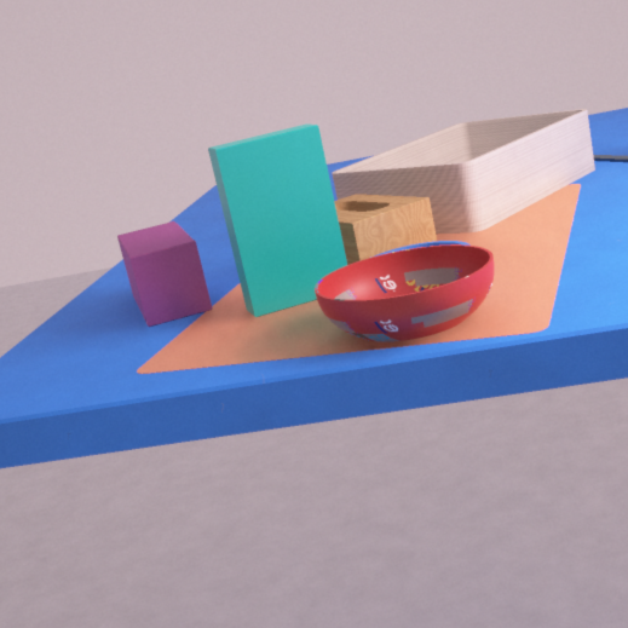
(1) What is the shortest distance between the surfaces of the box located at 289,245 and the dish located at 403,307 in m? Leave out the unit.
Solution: 0.050
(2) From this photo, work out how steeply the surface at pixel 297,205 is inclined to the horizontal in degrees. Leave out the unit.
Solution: 90
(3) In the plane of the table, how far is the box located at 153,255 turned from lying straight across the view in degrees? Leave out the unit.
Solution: 75
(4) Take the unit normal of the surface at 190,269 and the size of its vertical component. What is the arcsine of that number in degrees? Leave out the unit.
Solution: 0
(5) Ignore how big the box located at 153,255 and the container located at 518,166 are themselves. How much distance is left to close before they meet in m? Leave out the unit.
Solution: 0.138
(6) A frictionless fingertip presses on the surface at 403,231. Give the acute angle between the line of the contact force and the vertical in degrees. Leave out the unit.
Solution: 90
